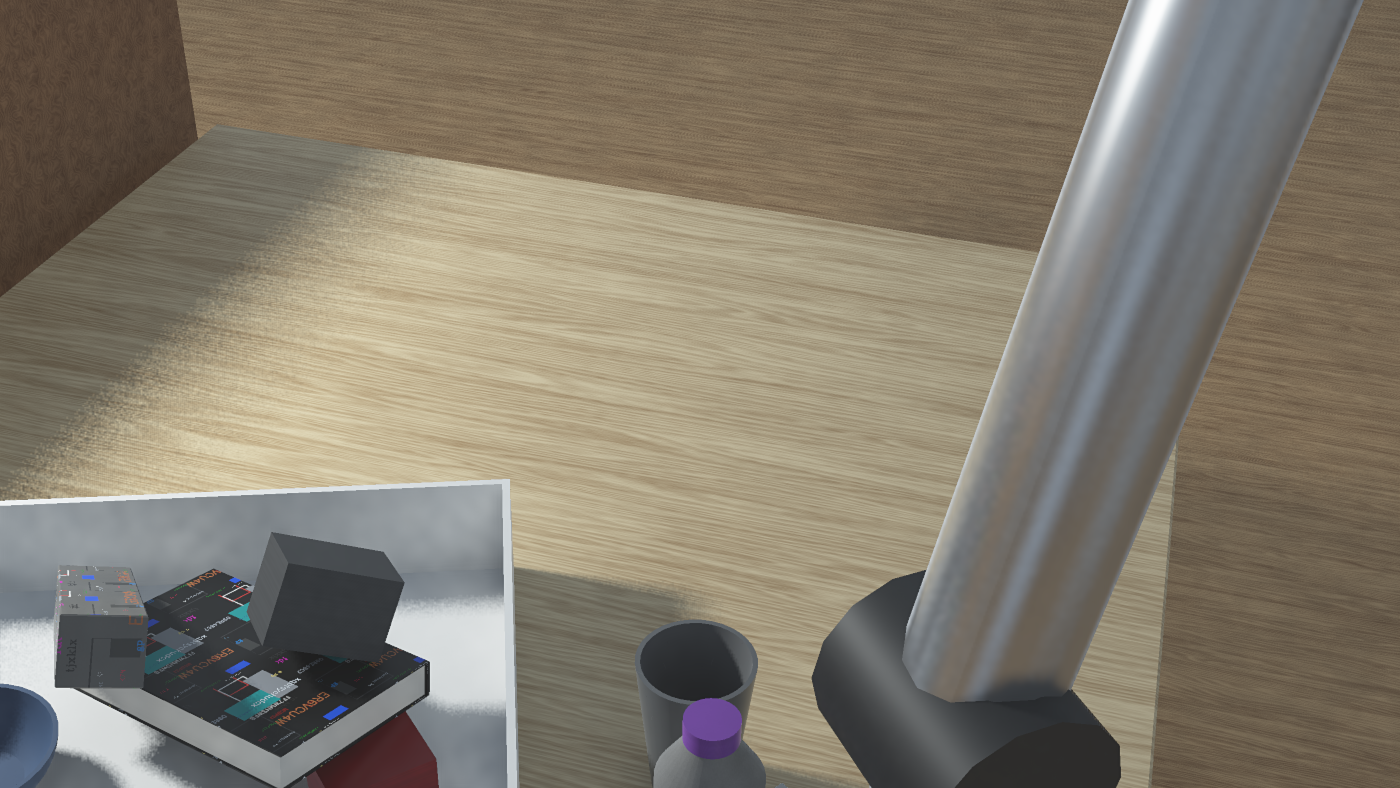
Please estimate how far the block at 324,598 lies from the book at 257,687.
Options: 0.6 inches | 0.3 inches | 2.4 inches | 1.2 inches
2.4 inches
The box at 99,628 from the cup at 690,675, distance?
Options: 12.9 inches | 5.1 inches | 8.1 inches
12.9 inches
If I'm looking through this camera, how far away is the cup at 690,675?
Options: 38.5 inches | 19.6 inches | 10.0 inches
38.5 inches
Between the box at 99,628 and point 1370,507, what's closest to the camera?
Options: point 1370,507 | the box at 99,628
the box at 99,628
